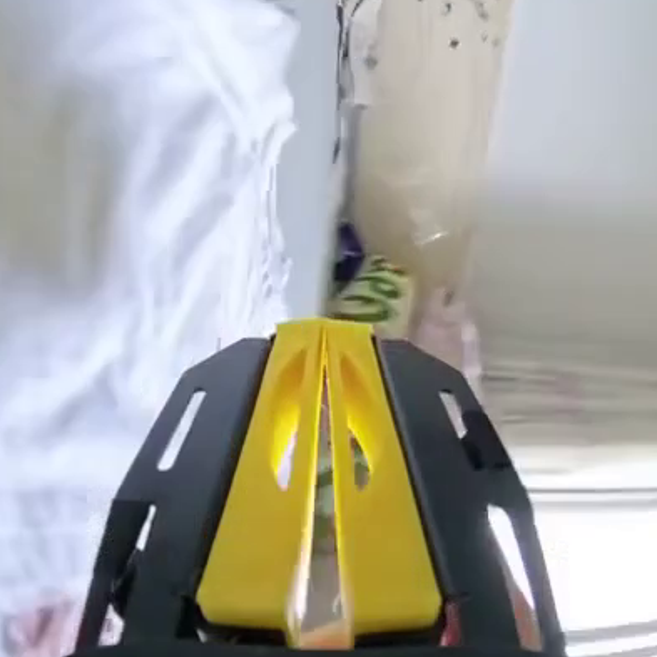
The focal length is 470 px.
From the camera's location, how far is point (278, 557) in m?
0.066

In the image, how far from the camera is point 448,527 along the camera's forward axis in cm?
6.9

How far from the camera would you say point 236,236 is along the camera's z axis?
26.8cm

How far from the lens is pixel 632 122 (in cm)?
181.1

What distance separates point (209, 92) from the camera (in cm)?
19.3

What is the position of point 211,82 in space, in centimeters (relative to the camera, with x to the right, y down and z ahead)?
(-5.3, -11.2, 19.4)

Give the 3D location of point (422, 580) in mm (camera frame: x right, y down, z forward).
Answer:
(14, 37, 62)

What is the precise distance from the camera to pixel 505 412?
2257mm

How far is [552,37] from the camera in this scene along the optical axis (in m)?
1.637

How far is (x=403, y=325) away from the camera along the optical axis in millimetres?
1749

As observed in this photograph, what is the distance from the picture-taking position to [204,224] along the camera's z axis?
0.213 metres

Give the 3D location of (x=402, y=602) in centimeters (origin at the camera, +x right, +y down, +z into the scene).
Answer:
(1.1, 3.9, 5.9)
